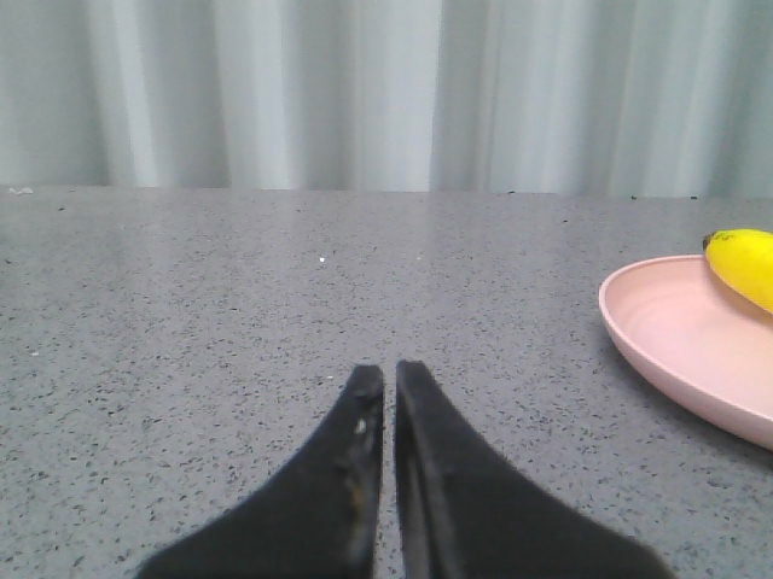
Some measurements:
Prompt: For avoiding the banana located at [739, 253], which lateral direction is correct for the gripper?
Response: Left.

Prompt: Should the gripper move right or left so that it ends up farther from the plate located at [696, 338]?
Response: Left.

